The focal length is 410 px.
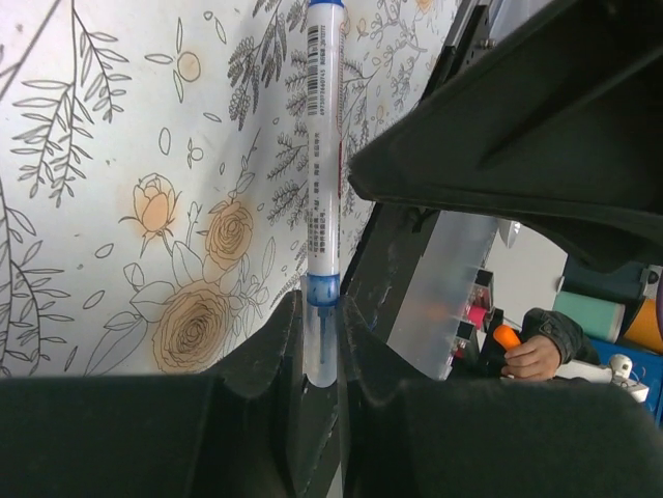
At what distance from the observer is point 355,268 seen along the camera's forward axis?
0.285 metres

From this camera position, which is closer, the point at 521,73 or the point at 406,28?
the point at 521,73

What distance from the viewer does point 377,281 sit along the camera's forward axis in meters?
0.326

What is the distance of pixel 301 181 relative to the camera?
0.661ft

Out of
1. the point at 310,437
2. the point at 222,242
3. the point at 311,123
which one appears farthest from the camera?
the point at 310,437

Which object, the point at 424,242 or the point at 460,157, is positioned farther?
the point at 424,242

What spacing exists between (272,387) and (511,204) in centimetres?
8.2

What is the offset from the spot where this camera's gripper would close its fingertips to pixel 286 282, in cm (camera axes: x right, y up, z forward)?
(-1.8, 0.2, 6.3)

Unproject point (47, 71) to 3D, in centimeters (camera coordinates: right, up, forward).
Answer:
(-6.8, 4.4, 9.8)

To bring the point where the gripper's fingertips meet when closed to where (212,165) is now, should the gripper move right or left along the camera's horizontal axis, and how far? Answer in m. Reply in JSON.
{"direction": "left", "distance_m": 0.040}

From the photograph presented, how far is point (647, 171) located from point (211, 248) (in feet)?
0.468

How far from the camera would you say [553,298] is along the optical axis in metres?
2.046

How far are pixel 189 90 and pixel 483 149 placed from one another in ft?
0.310

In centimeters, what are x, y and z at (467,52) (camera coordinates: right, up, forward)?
(12.6, 17.5, 35.2)

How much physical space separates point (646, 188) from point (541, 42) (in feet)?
0.156

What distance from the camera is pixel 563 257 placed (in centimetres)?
210.6

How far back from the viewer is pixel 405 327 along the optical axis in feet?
1.403

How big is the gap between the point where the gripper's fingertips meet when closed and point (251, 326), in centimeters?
6.1

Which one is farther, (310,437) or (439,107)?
(310,437)

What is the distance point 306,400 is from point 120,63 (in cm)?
22.2

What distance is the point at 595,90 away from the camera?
0.326ft

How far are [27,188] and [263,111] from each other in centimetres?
9.2

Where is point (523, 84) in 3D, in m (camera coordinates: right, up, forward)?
(0.052, 0.044, 0.104)

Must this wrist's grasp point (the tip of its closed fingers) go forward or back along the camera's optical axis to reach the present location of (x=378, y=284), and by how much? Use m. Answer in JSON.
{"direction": "forward", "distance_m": 0.178}

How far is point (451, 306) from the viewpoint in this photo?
0.620 m

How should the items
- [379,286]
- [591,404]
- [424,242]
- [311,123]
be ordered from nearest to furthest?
[591,404] → [311,123] → [379,286] → [424,242]

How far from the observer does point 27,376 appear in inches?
4.43
